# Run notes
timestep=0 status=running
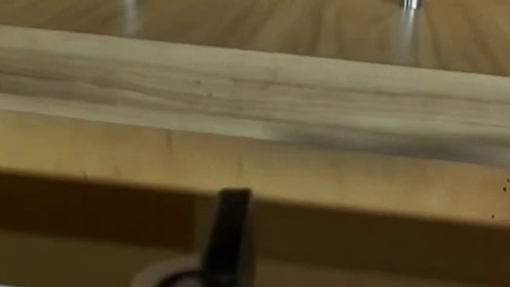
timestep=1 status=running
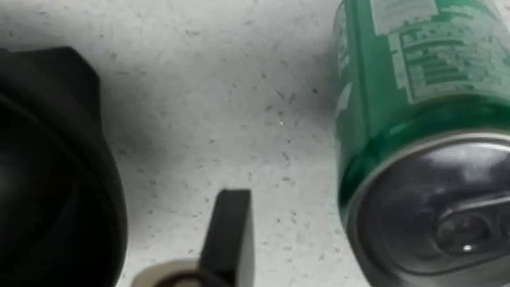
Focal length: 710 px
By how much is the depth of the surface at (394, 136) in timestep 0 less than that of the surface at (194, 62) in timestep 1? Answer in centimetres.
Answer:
6.5 cm.
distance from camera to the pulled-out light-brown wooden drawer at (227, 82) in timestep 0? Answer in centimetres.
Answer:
19.6 cm.
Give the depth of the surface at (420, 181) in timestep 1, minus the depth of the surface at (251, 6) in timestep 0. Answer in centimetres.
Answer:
-8.5 cm.
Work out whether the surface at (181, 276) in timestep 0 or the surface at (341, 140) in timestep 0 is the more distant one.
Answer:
The surface at (341, 140) in timestep 0.
